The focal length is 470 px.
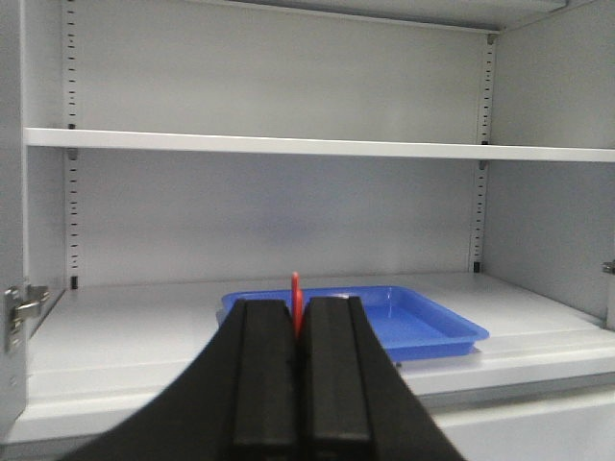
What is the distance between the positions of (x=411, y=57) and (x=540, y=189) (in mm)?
377

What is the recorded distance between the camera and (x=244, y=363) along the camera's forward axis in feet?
0.29

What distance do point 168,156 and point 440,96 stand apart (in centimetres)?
59.4

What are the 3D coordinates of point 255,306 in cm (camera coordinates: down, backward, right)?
(2.3, -11.0, -1.0)

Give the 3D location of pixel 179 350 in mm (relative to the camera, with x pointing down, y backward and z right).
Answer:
(186, -625, -155)

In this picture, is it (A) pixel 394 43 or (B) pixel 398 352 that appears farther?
(A) pixel 394 43

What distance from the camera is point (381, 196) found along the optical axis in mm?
1028

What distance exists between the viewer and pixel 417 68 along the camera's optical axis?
1020 mm

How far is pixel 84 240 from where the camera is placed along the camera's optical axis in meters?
0.89

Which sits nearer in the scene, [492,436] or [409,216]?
[492,436]

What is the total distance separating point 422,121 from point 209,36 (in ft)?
1.57

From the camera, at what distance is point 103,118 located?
880mm

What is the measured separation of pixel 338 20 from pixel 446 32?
0.24 m

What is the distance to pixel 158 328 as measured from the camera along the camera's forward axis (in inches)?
27.45

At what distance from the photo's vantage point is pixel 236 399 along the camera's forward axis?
78mm

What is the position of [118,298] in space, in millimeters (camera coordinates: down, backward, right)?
(156, -832, -311)

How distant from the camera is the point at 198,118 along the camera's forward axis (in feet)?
3.02

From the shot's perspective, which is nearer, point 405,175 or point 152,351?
point 152,351

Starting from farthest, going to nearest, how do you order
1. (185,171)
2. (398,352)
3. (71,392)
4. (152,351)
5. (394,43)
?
(394,43), (185,171), (152,351), (398,352), (71,392)

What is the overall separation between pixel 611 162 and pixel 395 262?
447mm

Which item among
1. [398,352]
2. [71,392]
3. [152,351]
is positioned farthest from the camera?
[152,351]

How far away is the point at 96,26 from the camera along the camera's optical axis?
0.85 metres

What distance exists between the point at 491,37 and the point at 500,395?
77.1cm
